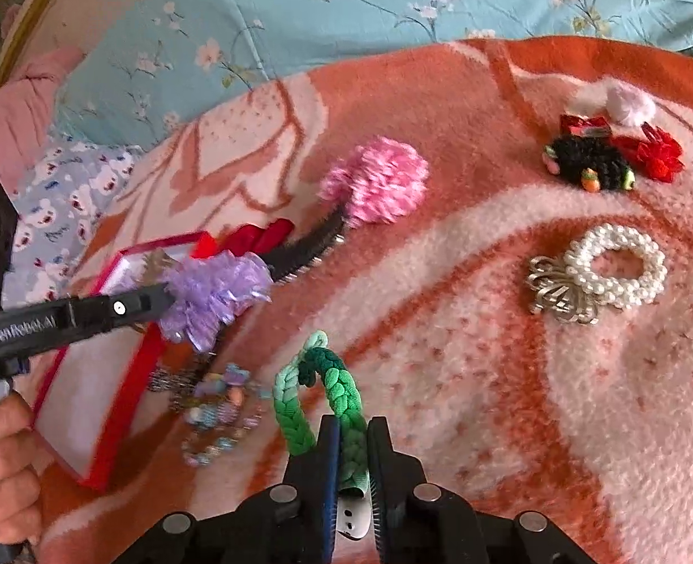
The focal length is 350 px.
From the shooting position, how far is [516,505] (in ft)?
0.32

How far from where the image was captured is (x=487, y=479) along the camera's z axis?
11.2cm

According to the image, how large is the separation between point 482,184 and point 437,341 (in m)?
0.14

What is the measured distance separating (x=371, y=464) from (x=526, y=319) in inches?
4.74

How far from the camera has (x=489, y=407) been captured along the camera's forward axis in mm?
138

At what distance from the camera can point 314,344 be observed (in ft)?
0.50

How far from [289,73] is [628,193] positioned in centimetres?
52.4

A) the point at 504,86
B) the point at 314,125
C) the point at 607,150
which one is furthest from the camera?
the point at 314,125

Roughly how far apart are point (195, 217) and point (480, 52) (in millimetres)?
453

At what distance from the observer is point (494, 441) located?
4.85 inches

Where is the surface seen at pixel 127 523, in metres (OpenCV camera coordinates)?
(-0.178, 0.182, 0.185)

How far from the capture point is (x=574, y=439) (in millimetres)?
108

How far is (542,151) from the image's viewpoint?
9.54 inches

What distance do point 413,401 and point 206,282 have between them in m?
0.12

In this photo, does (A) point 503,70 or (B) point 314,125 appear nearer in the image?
(A) point 503,70

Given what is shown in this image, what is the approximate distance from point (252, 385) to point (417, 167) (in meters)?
0.20

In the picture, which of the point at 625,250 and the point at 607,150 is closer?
the point at 625,250

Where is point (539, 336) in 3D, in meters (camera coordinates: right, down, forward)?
(0.097, 0.024, 0.155)

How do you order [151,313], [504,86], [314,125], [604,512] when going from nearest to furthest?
[604,512]
[151,313]
[504,86]
[314,125]

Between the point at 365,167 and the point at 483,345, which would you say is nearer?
the point at 483,345

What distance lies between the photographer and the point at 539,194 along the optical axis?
0.21m

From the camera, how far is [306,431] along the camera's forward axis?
0.424 ft

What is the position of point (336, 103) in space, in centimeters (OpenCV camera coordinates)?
(-1.5, -25.7, 45.3)
